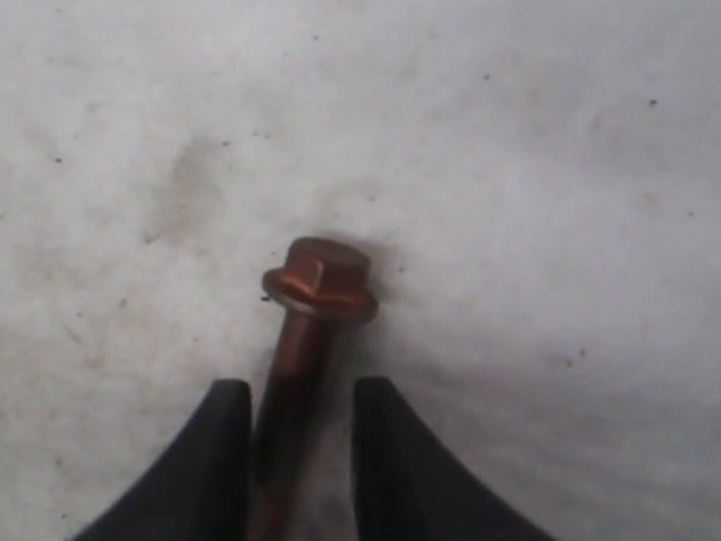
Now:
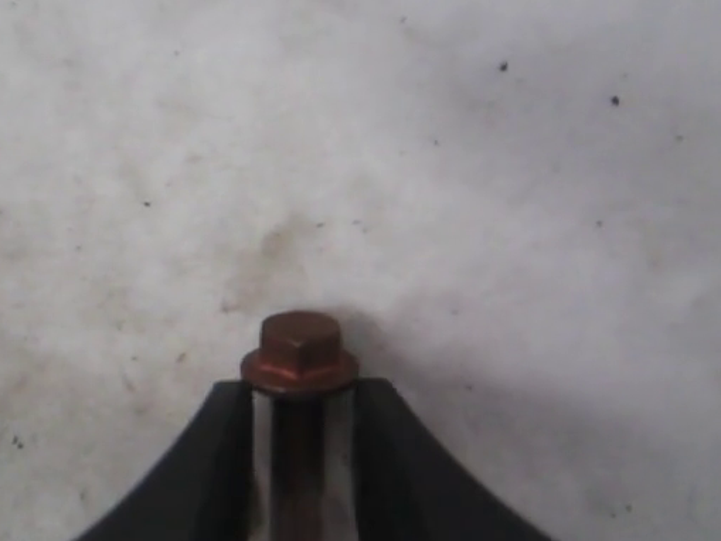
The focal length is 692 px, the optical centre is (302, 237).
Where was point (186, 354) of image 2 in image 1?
[126, 299]
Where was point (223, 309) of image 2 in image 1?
[151, 247]
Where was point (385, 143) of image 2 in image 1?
[268, 50]
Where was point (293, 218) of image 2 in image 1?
[199, 143]
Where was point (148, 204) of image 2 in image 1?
[59, 160]
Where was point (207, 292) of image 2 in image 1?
[133, 234]
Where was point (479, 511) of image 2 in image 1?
on the gripper
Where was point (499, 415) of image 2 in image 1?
[435, 292]
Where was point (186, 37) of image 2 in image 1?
out of view
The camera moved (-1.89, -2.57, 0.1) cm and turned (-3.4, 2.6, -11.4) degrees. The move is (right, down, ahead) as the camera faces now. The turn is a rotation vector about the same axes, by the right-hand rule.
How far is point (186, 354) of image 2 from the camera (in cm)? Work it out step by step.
Same point in image 1: (126, 299)
Lens distortion: small
Corrected for the turn = (126, 299) rotated by (3.4, -2.6, 11.4) degrees = (88, 219)
Parallax in y = 219 - 354 = -135 px
Pixels from centre = 219 - 237 = -18 px
Depth = (focal length * move down - pixels from centre * move ahead) / parallax = (692 * (-2.57) - (-18) * 0.1) / (-135) = (-1778.44 - (-1.8)) / (-135) = -1776.64 / (-135) = 13.2 cm
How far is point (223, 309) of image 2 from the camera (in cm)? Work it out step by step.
Same point in image 1: (151, 247)
Lens distortion: small
Corrected for the turn = (151, 247) rotated by (3.4, -2.6, 11.4) degrees = (123, 172)
Parallax in y = 172 - 309 = -137 px
Pixels from centre = 172 - 237 = -65 px
Depth = (focal length * move down - pixels from centre * move ahead) / parallax = (692 * (-2.57) - (-65) * 0.1) / (-137) = (-1778.44 - (-6.5)) / (-137) = -1771.94 / (-137) = 12.9 cm
